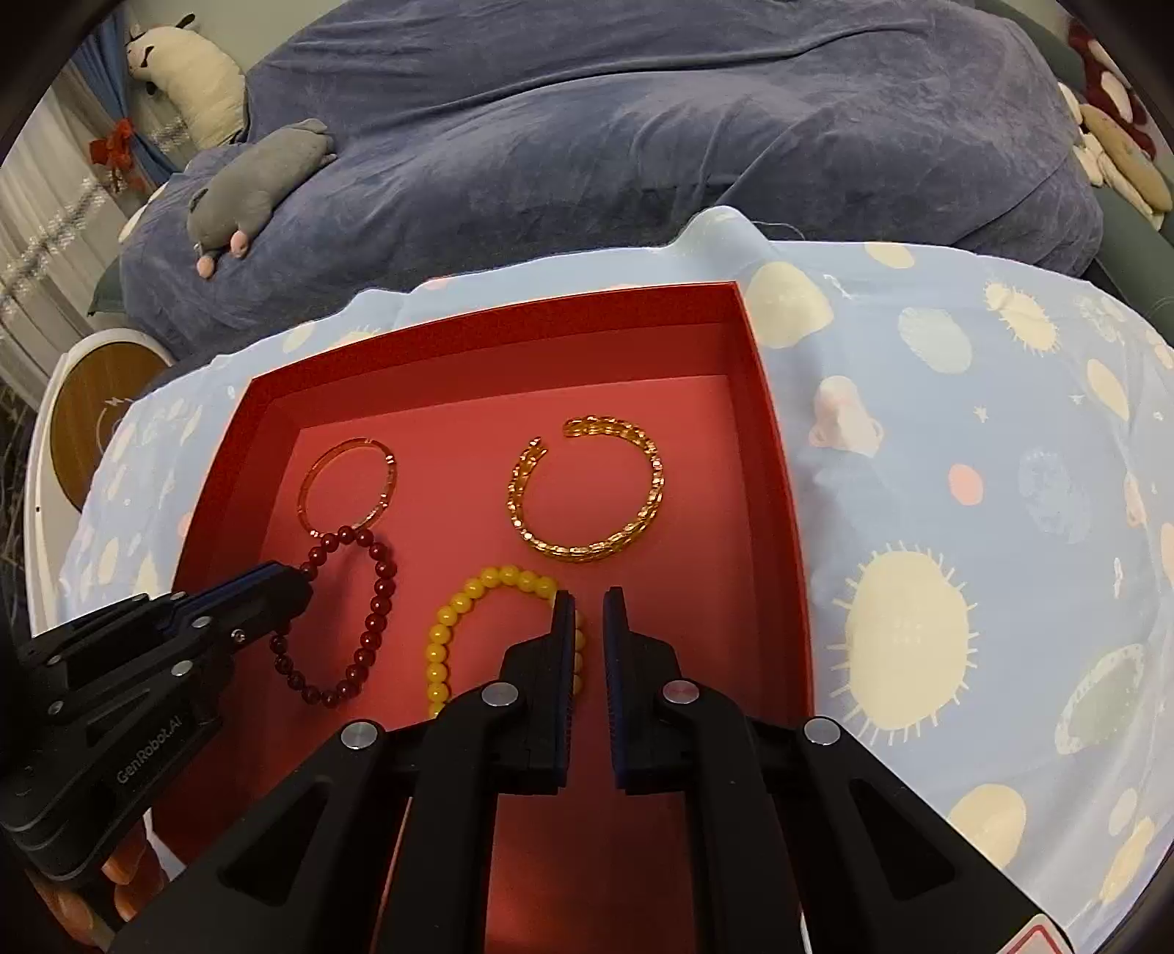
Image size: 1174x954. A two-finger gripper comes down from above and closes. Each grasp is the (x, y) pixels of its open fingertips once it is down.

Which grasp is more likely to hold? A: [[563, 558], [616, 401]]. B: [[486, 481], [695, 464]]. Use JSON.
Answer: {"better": "B", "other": "slips"}

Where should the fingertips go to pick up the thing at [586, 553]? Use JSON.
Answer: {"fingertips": [[514, 449], [672, 525]]}

